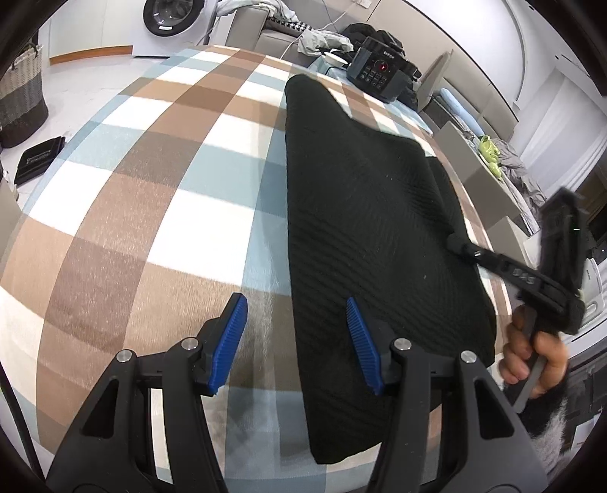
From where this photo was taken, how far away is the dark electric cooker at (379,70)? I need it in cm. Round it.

77 cm

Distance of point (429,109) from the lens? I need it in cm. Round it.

229 cm

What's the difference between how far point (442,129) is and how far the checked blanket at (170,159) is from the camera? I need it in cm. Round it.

74 cm

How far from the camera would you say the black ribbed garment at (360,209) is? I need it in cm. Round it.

18 cm

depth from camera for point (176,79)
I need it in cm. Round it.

25 cm

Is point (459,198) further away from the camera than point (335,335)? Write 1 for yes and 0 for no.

1

